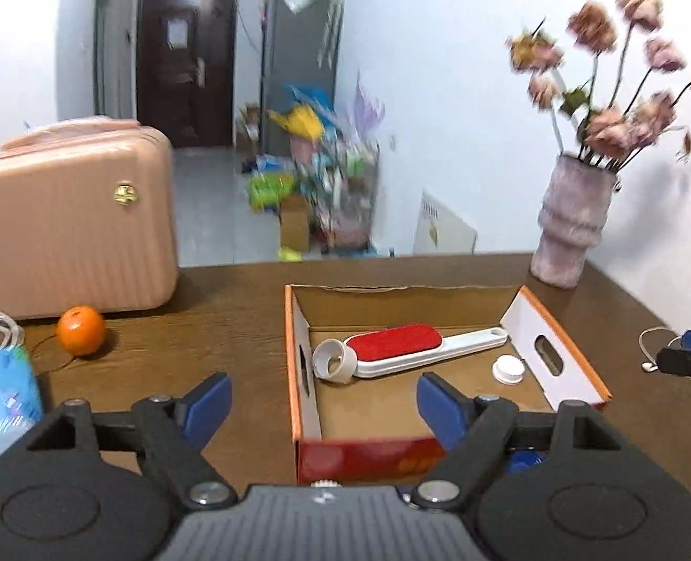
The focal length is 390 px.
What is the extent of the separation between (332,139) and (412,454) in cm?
220.1

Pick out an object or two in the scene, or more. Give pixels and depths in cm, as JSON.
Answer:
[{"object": "red-and-white lint brush", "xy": [401, 347], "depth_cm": 45.3}, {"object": "white round cap", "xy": [509, 369], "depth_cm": 45.1}, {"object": "open cardboard box", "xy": [558, 357], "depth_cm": 43.4}, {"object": "white tape roll", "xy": [333, 361], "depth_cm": 44.7}, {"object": "pink suitcase", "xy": [71, 221], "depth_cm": 38.9}]

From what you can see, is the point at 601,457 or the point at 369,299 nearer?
the point at 601,457

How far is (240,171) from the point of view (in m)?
3.686

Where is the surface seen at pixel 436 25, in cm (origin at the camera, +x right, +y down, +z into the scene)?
(40.1, -108.8, 138.8)

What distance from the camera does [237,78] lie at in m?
4.098

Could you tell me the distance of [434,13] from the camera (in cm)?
137.9

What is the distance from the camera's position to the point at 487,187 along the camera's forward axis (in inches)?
49.51

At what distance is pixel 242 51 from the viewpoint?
3.941m

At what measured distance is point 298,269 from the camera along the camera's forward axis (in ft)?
2.118

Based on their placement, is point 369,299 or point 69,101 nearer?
point 369,299

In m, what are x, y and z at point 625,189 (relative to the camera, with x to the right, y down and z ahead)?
(0.638, -0.207, 0.706)

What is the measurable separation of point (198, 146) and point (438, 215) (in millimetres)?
3829

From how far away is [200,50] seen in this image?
3.781 metres

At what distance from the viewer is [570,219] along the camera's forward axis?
2.027 ft

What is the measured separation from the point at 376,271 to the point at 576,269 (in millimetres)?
398

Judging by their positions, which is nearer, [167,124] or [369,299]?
[369,299]

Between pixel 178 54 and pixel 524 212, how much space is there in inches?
171.12
